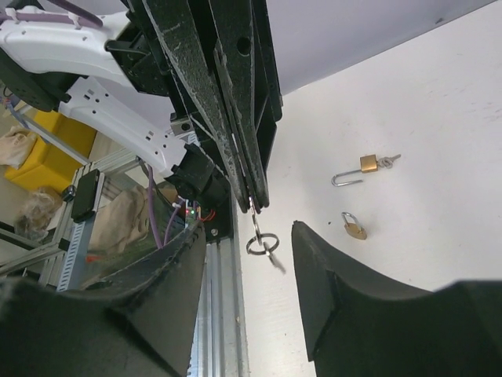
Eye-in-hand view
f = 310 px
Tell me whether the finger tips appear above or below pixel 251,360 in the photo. In the photo, the finger tips are above pixel 251,360.
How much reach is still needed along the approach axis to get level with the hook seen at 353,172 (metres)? The hook seen at 353,172 is 0.286 metres ahead.
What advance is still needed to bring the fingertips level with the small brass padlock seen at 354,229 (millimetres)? 165 millimetres in the pointing direction.
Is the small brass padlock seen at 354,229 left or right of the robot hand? Hmm, right.
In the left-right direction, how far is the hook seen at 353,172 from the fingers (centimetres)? Approximately 17.9 centimetres to the right.
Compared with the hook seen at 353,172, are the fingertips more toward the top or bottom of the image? The fingertips are nearer the bottom of the image than the hook seen at 353,172.
